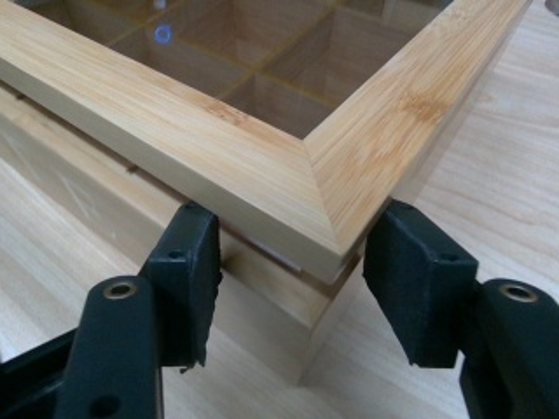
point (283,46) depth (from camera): 17.8 cm
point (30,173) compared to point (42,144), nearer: point (42,144)
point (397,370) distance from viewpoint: 16.4 cm
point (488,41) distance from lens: 14.5 cm
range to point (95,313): 5.9 cm
